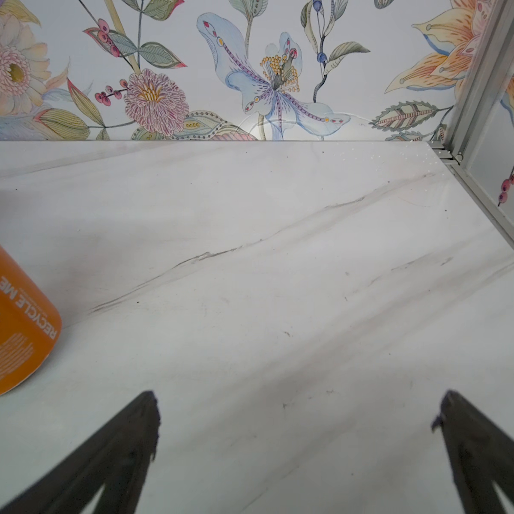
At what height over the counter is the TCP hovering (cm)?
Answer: 8.3
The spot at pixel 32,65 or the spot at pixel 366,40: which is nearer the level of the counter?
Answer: spot at pixel 32,65
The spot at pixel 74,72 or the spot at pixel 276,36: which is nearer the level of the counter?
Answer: spot at pixel 74,72
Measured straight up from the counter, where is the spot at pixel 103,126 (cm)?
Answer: 0.0
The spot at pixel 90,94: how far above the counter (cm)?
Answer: 4.0
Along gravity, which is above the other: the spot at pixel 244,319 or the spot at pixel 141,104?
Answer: spot at pixel 141,104
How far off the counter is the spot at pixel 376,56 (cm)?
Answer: 9.2
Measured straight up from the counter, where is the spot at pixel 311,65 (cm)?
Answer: 7.8
